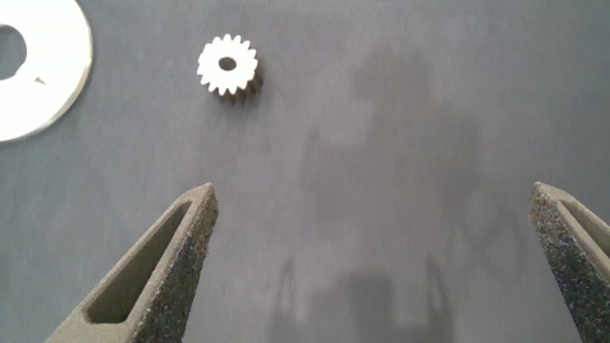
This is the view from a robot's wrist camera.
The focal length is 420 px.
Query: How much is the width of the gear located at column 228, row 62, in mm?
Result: Probably around 42 millimeters.
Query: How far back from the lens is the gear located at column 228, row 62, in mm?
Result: That's 304 millimeters.
